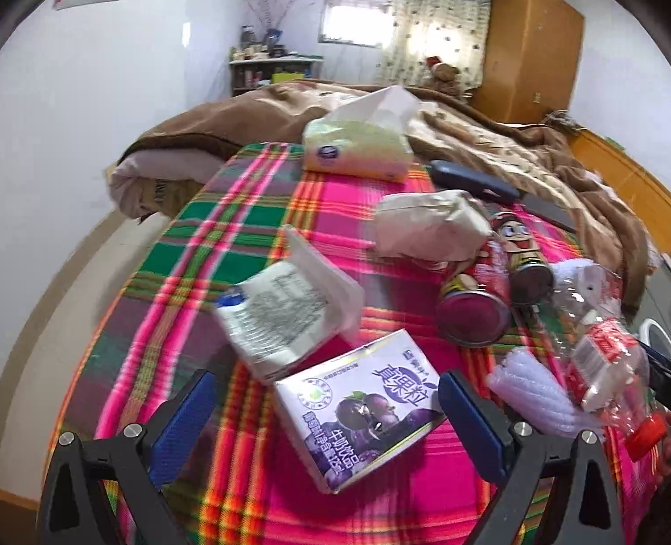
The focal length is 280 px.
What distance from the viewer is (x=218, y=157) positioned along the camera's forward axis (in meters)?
0.458

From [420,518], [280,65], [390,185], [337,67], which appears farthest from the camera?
[337,67]

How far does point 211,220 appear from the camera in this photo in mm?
234

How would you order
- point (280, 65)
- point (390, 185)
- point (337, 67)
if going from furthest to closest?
point (337, 67) > point (280, 65) > point (390, 185)

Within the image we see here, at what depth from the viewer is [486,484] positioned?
99 millimetres

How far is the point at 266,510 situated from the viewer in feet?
0.283

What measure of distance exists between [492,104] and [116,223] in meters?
2.609

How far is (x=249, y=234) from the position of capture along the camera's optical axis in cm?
22.3

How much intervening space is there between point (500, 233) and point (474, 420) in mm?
195

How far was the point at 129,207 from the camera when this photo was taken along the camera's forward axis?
519 mm

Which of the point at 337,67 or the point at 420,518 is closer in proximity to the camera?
the point at 420,518

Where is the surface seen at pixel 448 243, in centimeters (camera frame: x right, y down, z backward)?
(7.1, -1.9, -16.2)

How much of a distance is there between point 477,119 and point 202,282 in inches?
63.33

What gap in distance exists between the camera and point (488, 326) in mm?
147

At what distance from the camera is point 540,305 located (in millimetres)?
207

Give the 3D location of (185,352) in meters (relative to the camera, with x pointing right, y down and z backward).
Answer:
(-0.088, 0.046, -0.139)

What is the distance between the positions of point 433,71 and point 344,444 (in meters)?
2.698

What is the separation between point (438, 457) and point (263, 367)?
0.103m

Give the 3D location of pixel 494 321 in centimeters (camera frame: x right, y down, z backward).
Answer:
(9.5, 2.8, -14.3)

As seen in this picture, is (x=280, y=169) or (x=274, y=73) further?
(x=274, y=73)

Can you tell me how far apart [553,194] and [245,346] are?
826 mm

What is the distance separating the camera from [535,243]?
0.189 meters

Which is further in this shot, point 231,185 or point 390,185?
point 390,185
